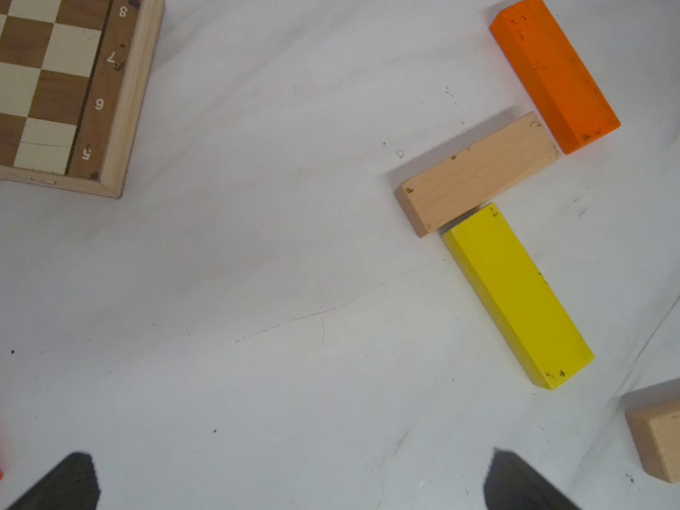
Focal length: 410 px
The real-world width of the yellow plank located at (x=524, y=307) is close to 1.3 inches.
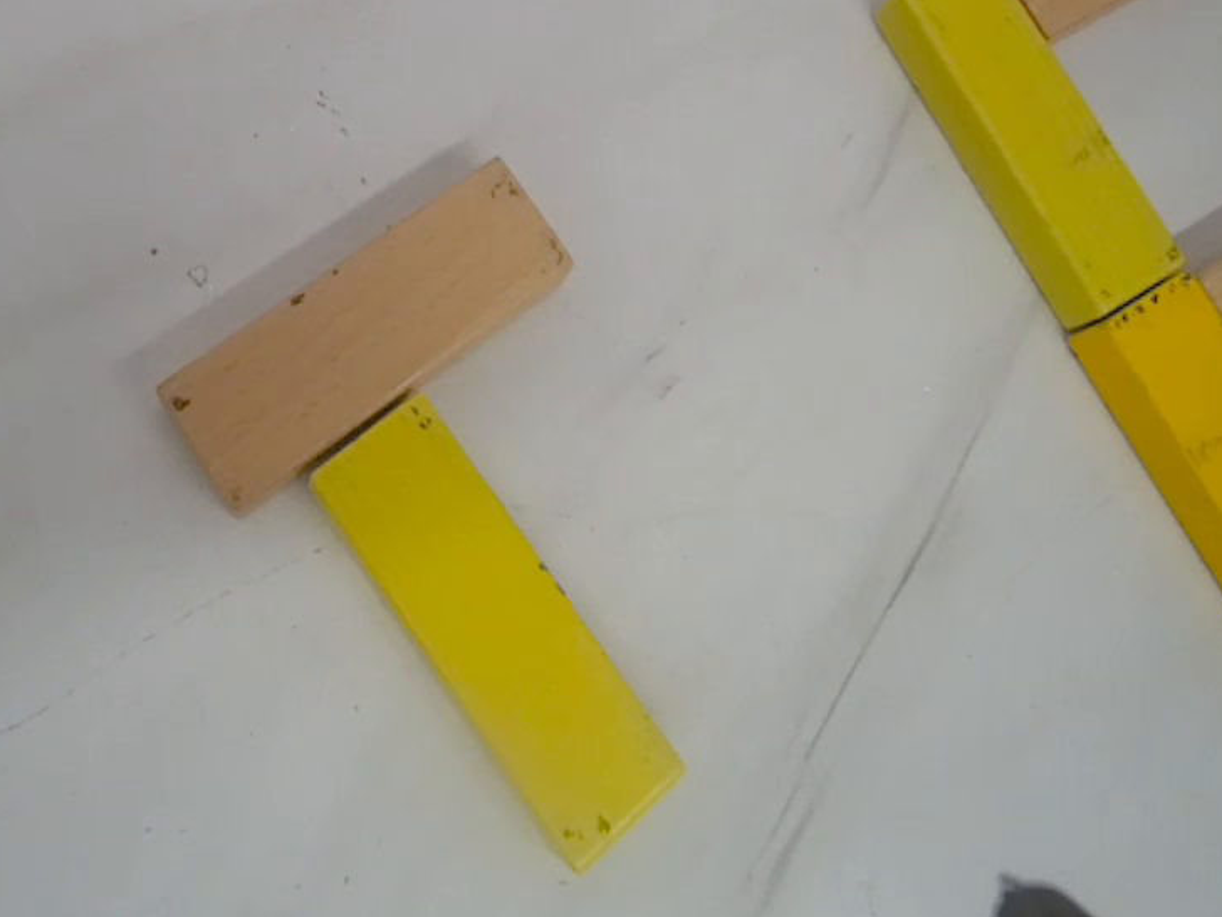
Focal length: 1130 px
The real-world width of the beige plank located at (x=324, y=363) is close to 1.1 inches.
